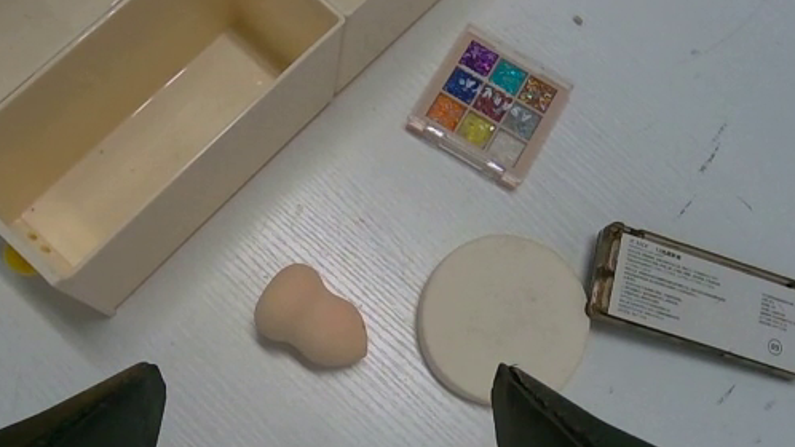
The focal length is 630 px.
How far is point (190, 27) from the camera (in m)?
0.313
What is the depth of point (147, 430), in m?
0.141
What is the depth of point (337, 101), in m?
0.342
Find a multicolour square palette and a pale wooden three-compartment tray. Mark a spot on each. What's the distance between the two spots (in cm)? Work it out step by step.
Multicolour square palette: at (489, 109), depth ≈ 34.6 cm
Pale wooden three-compartment tray: at (94, 77), depth ≈ 28.3 cm
Difference across the image ≈ 19.3 cm
Depth difference = 34.6 − 28.3 = 6.3 cm
Total distance = √(difference across the image² + depth difference²) = √(19.3² + 6.3²) = 20.3 cm
